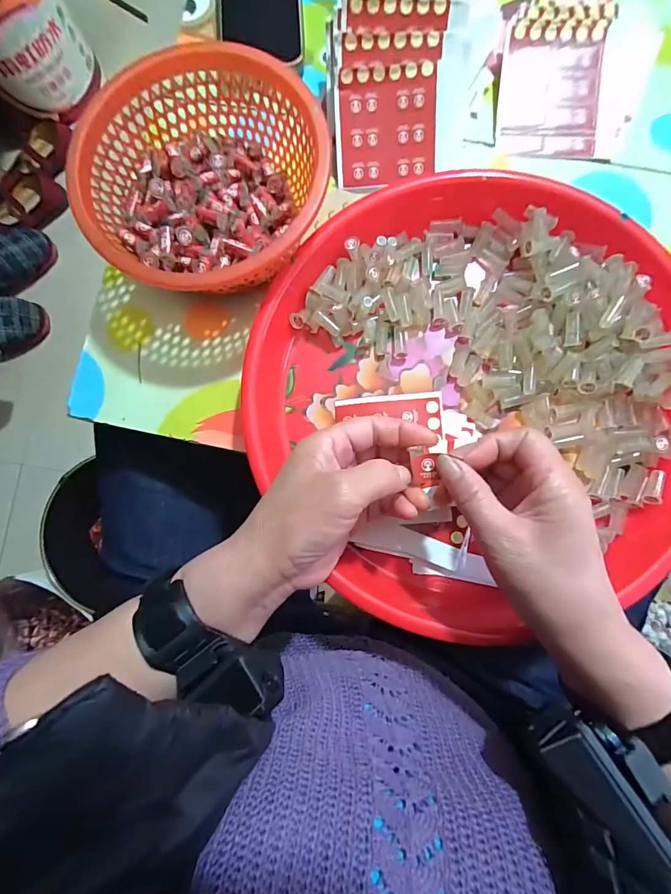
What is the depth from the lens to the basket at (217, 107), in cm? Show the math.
Edges: (65, 168), (331, 167)
True span parallel to the image plane ≈ 19.9 cm
Span in pixels = √((331 - 65)² + (168 - 167)²) = 266 px
Focal length ≈ 390 px
Depth = focal length · true span / span in pixels = 390 · 19.9 / 266 = 29.2 cm
